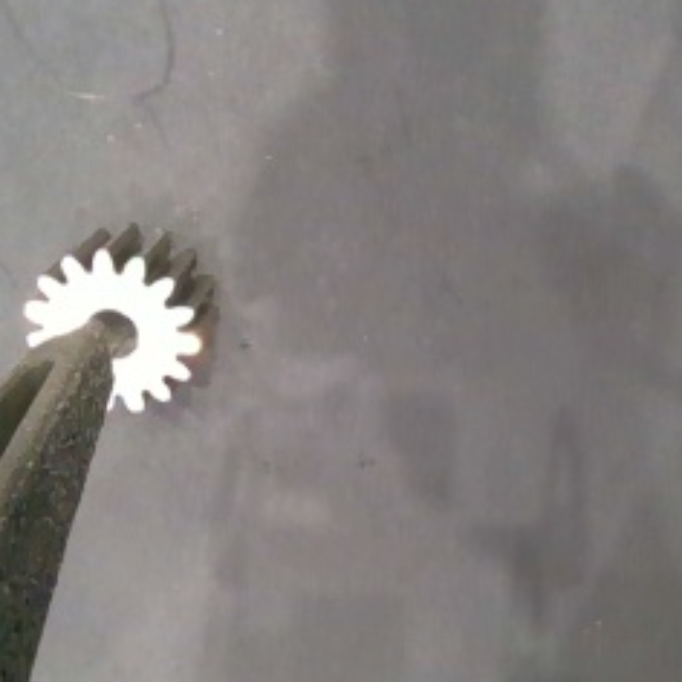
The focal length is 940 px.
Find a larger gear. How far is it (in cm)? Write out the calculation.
Pixel: (122, 278)
Edges: (58, 264), (198, 356)
Size in pixels = √((198 − 58)² + (356 − 264)²) = 168 px
Real size ≈ 4.7 cm
Depth = focal length × real size ÷ size in pixels = 940 × 4.7 ÷ 168 = 26.3 cm
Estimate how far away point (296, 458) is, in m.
0.32
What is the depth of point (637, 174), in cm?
27.9
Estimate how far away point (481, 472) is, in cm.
32.4
